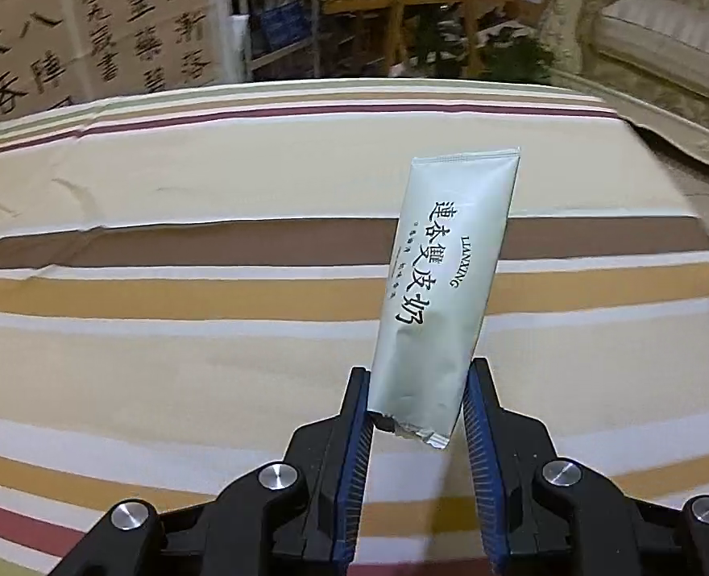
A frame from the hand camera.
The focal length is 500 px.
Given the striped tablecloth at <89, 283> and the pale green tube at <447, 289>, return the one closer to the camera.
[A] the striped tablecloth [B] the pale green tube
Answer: B
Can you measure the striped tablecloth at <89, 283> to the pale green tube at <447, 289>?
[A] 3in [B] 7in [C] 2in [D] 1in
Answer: B
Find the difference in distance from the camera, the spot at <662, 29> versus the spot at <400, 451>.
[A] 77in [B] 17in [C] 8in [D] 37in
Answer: D
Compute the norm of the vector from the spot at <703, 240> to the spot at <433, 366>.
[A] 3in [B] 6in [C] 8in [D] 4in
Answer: C
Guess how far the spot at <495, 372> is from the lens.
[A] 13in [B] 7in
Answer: B
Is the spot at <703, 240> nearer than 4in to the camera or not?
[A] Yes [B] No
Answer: B
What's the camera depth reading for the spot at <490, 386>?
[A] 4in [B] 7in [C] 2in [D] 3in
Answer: A
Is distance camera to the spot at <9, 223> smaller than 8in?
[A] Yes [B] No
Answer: B
